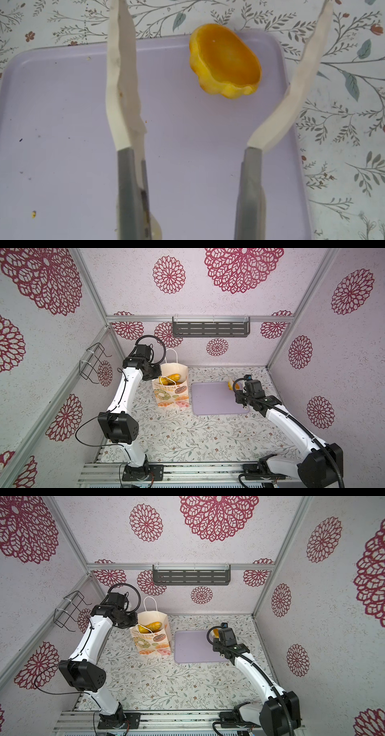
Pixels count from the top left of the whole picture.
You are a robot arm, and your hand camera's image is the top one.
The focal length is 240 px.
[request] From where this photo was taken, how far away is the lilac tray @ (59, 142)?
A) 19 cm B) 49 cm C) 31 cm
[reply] C)
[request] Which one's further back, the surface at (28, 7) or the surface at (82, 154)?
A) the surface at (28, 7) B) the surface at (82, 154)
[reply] A)
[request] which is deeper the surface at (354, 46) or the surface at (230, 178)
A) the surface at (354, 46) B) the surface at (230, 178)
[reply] A)
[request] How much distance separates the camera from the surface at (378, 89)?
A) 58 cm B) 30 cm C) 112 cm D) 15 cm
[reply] B)
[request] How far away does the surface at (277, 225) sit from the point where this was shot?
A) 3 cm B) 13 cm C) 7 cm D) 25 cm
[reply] D)
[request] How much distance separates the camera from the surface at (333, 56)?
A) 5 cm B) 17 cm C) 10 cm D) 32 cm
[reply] D)
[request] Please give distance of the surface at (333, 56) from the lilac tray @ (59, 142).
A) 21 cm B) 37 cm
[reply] B)
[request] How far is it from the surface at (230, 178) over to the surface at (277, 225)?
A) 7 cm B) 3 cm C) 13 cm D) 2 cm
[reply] A)
